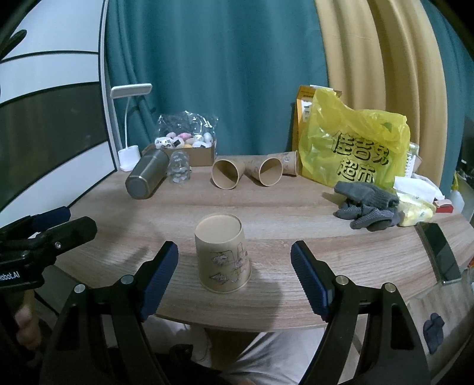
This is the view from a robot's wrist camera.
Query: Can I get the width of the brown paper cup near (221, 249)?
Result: 5.4 cm
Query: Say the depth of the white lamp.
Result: 60.5 cm
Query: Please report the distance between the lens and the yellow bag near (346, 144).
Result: 38.9 cm
